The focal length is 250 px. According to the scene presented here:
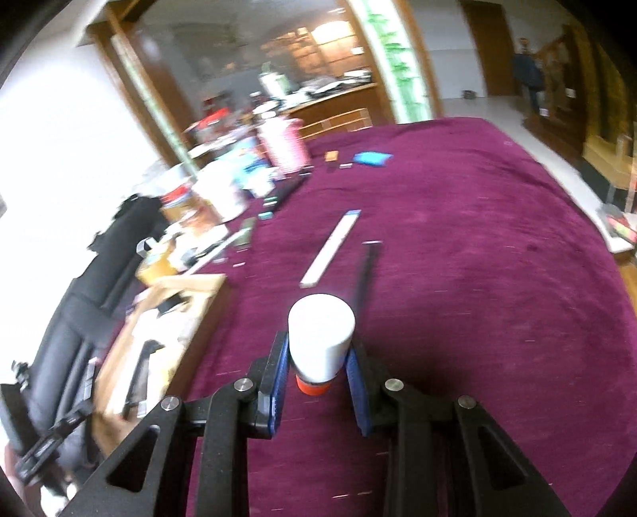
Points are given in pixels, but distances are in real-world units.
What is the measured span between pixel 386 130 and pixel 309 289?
1.723 feet

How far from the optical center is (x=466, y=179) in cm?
31.4

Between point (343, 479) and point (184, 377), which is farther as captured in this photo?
point (184, 377)

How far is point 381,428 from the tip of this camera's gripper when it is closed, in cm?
6.8

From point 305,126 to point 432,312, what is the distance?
46.87 inches

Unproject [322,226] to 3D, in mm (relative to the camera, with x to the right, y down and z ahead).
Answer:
(12, -73, 365)

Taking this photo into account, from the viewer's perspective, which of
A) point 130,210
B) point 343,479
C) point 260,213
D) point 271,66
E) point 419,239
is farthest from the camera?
point 130,210

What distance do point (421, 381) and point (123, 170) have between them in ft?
6.504

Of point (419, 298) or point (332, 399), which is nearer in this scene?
point (332, 399)

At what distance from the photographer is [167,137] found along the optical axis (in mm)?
1339

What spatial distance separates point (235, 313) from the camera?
0.309 m

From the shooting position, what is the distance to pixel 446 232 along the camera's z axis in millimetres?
262

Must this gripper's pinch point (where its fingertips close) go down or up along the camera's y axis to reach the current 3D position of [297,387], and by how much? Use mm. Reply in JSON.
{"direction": "down", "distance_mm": 68}

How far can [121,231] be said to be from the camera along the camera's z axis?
1091mm

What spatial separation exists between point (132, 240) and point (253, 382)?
1.501 m

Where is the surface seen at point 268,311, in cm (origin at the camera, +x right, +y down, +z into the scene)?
(-5.6, 4.5, 29.0)

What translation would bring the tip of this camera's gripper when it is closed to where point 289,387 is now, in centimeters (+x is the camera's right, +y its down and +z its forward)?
(-2.4, 7.0, 8.2)

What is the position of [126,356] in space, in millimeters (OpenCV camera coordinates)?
(-334, 147, 322)

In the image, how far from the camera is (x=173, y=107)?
1.120 meters

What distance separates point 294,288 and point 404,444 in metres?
0.253

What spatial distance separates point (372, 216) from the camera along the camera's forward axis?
1.102 feet

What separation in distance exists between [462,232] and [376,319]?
0.153 metres

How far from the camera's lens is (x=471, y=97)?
2690 millimetres

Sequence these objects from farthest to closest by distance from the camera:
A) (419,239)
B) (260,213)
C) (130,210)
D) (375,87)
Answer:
(130,210), (375,87), (260,213), (419,239)

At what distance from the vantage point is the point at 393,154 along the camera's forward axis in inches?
17.73

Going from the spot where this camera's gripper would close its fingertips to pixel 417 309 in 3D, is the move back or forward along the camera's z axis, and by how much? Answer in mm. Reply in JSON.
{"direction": "forward", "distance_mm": 87}

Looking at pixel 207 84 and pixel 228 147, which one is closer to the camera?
pixel 228 147
